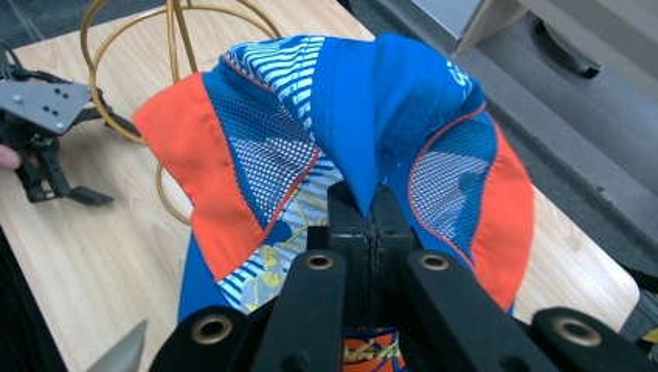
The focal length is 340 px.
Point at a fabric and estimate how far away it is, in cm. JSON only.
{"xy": [314, 112], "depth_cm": 9.9}
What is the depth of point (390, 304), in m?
0.083
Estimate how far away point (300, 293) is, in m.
0.062
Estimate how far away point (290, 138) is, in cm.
12.9
